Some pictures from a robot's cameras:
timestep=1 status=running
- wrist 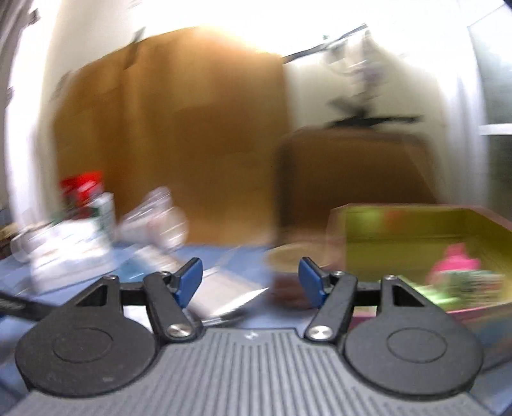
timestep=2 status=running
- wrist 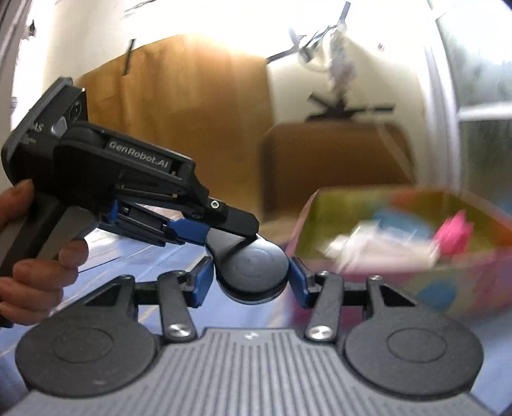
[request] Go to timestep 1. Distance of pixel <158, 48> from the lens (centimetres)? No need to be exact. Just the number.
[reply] 46
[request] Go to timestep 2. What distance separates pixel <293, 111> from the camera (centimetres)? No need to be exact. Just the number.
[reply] 51
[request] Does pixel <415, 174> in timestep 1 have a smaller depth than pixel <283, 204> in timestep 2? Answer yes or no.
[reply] yes
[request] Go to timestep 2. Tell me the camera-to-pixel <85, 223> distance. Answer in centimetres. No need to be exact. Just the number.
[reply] 11
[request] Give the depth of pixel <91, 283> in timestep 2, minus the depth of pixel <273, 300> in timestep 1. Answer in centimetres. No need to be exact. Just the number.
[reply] 6
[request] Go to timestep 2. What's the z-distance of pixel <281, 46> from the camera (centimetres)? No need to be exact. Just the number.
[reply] 47
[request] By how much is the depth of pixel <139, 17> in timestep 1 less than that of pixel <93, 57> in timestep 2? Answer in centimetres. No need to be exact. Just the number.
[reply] 8
